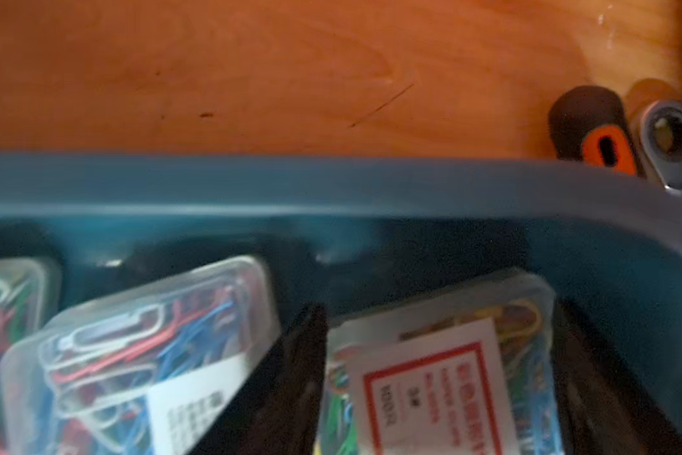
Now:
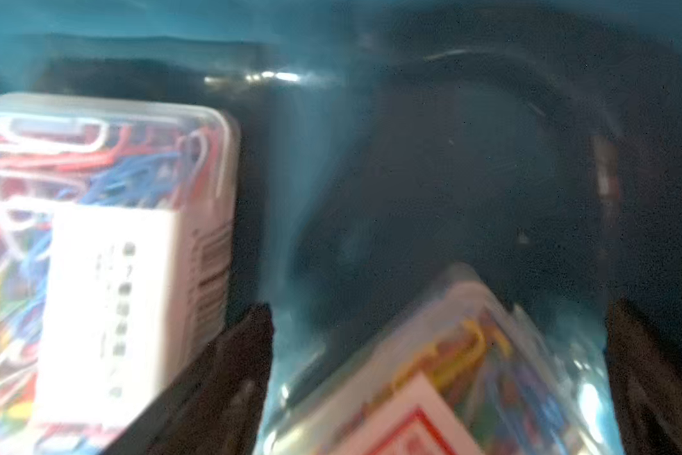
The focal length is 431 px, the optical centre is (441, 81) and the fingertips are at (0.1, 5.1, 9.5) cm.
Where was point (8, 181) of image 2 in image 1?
[85, 389]
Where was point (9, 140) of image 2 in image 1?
[77, 352]
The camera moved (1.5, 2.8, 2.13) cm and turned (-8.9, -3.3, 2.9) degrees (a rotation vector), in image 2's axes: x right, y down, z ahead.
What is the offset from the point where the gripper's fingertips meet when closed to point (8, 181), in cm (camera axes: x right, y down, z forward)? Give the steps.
Same point in image 1: (85, 389)
Lens distortion: small
With the camera's turn undone = (85, 389) rotated by (8.9, 3.3, -2.9) degrees = (166, 302)
Parallax in x = 166 − 8 = 158 px
Pixels from centre = 166 − 441 = -275 px
Depth = (focal length × move right − pixels from centre × move ahead) / parallax = (431 × 1.5 − (-275) × 2.13) / 158 = (646.5 − (-585.75)) / 158 = 1232.25 / 158 = 7.8 cm
Right of the camera = (x − centre x) × depth / focal length = (8 − 441) × 7.8 / 431 = -7.8 cm
Down from the camera = (y − centre y) × depth / focal length = (181 − 81) × 7.8 / 431 = 1.8 cm
Offset = (right, down, depth) − fingertips = (-7.8, 1.8, 7.8) − (0.1, 5.1, 9.5) = (-7.9, -3.3, -1.7) cm
Between the fingers? no
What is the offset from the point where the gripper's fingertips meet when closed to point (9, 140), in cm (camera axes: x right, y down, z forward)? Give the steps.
Same point in image 1: (77, 352)
Lens distortion: small
With the camera's turn undone = (77, 352) rotated by (8.9, 3.3, -2.9) degrees = (154, 272)
Parallax in x = 154 − 9 = 145 px
Pixels from centre = 154 − 441 = -287 px
Depth = (focal length × move right − pixels from centre × move ahead) / parallax = (431 × 1.5 − (-287) × 2.13) / 145 = (646.5 − (-611.31)) / 145 = 1257.81 / 145 = 8.7 cm
Right of the camera = (x − centre x) × depth / focal length = (9 − 441) × 8.7 / 431 = -8.7 cm
Down from the camera = (y − centre y) × depth / focal length = (140 − 81) × 8.7 / 431 = 1.2 cm
Offset = (right, down, depth) − fingertips = (-8.7, 1.2, 8.7) − (0.1, 5.1, 9.5) = (-8.8, -3.9, -0.8) cm
Between the fingers? no
